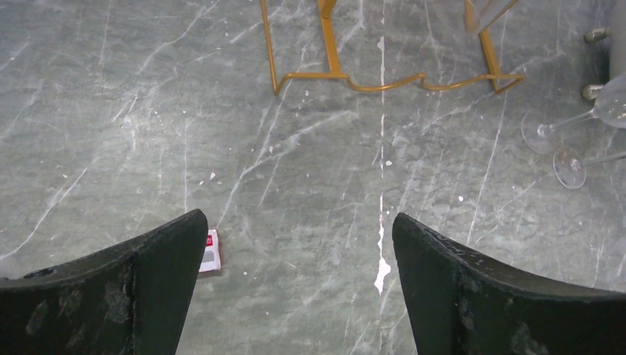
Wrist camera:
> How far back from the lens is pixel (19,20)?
29.3 cm
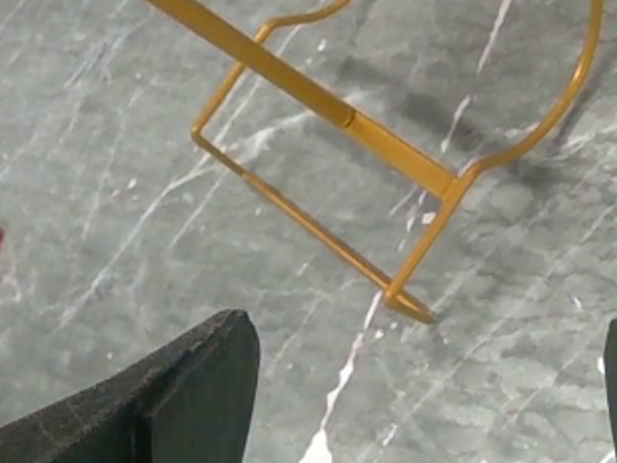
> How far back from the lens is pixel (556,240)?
37.1 cm
